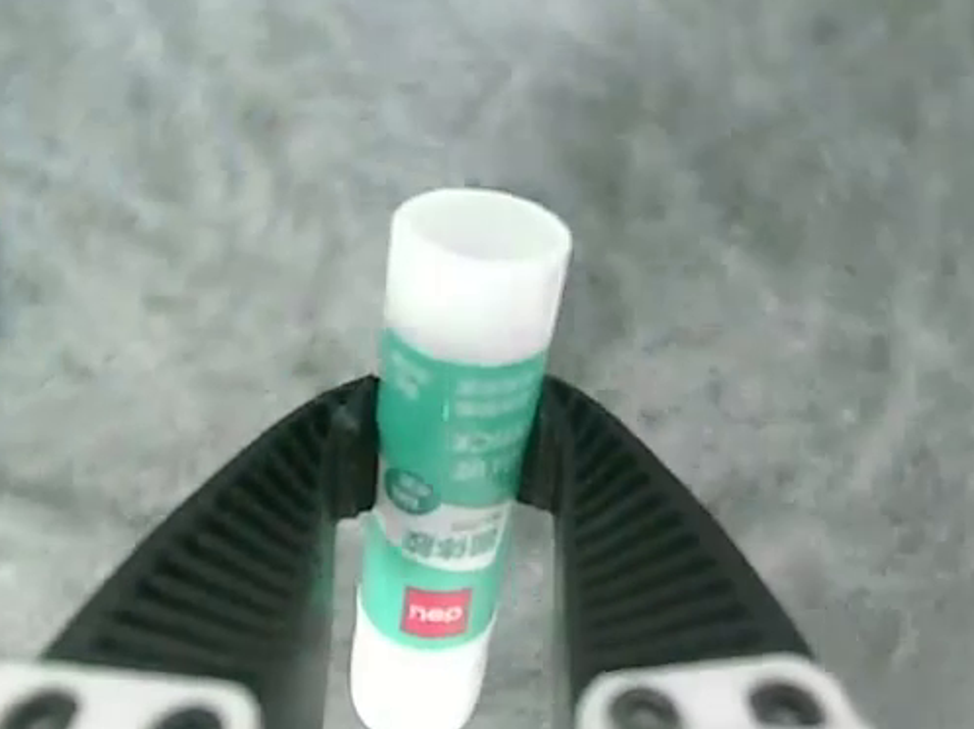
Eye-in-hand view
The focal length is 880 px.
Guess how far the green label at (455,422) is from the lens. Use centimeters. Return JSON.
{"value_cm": 12.1}
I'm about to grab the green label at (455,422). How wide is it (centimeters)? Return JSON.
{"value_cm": 1.9}
